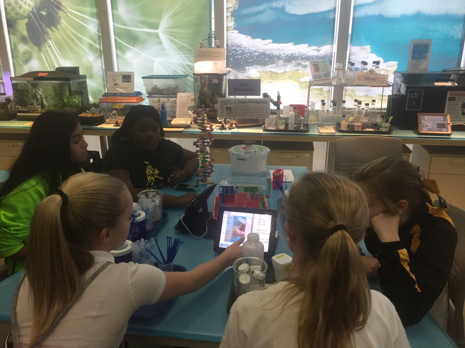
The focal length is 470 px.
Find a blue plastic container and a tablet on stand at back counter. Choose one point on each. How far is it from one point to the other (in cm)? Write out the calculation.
Blue plastic container: at (158, 305), depth ≈ 154.2 cm
Tablet on stand at back counter: at (246, 227), depth ≈ 180.8 cm
Difference in the image plane ≈ 37.5 cm
Depth difference = 180.8 - 154.2 = 26.6 cm
Total distance = √(difference in the image plane² + depth difference²) = √(37.5² + 26.6²) = 46.0 cm
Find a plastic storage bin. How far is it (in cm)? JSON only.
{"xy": [165, 84], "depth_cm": 361.4}
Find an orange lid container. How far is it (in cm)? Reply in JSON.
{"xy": [122, 100], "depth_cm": 350.7}
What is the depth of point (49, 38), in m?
4.215
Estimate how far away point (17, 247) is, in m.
1.841
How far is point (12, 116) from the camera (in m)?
3.705
